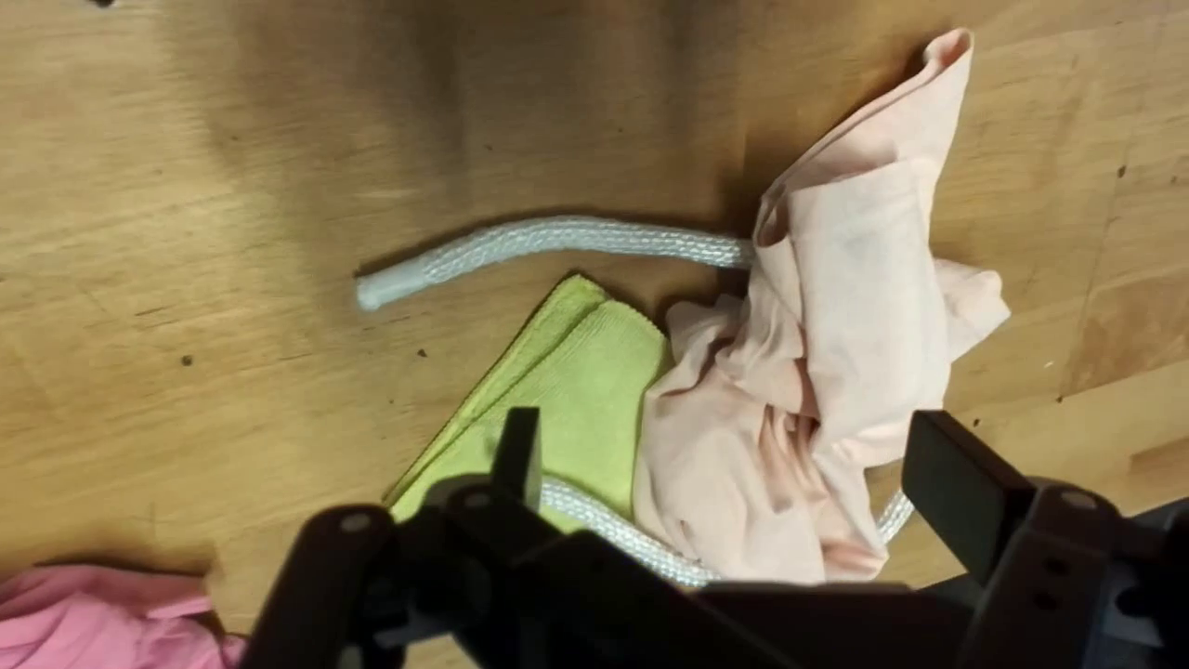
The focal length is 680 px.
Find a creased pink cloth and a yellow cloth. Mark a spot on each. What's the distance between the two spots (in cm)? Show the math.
Creased pink cloth: at (815, 360), depth ≈ 28.8 cm
Yellow cloth: at (580, 365), depth ≈ 30.5 cm
Gap in the image plane ≈ 10.0 cm
Depth gap = 30.5 − 28.8 = 1.7 cm
Total distance = √(gap in the image plane² + depth gap²) = √(10.0² + 1.7²) = 10.1 cm
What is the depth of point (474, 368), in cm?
31.3
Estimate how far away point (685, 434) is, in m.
0.313
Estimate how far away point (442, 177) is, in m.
0.270
